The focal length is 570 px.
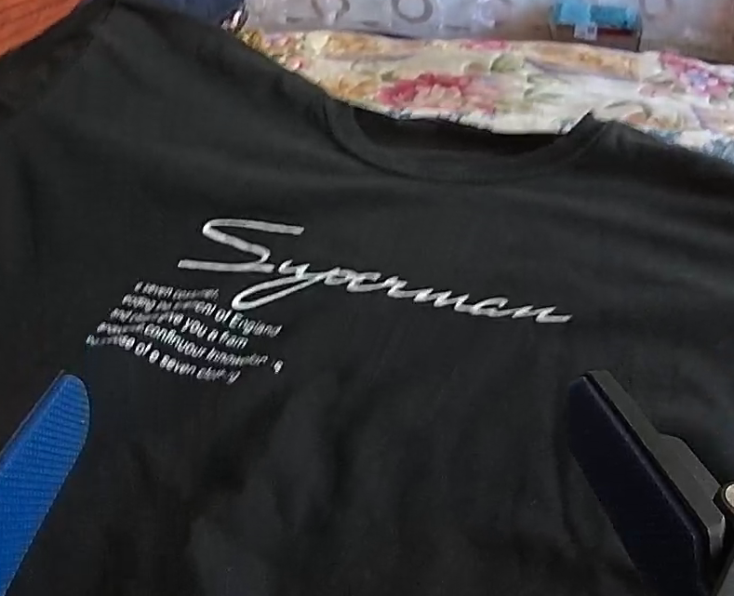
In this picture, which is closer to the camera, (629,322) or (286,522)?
(286,522)

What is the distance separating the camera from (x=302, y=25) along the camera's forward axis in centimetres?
199.2

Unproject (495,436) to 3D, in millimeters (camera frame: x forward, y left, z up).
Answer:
(182, -41, -45)

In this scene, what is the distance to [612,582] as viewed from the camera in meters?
0.139

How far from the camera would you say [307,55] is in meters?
1.260

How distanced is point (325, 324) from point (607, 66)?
1.144 meters

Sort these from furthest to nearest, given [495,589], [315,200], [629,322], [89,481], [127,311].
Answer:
[315,200], [127,311], [629,322], [89,481], [495,589]

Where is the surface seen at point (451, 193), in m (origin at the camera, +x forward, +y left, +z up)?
(0.305, -0.045, 0.055)

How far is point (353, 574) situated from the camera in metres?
0.151

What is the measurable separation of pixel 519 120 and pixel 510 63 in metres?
0.287

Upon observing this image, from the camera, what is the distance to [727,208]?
10.16 inches

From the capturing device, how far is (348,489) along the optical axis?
0.173 metres

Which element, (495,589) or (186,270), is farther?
(186,270)

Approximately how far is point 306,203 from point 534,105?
0.797 metres

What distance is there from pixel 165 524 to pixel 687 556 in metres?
0.150

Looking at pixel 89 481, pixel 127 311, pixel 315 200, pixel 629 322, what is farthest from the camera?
pixel 315 200

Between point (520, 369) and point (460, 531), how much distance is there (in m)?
0.067

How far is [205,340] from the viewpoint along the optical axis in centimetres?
23.6

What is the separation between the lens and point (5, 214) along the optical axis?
31.8cm

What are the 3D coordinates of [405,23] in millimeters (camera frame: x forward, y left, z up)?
(1871, -144, 945)

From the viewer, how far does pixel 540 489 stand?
164 millimetres

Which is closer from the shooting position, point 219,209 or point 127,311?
point 127,311

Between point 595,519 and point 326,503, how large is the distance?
80 millimetres
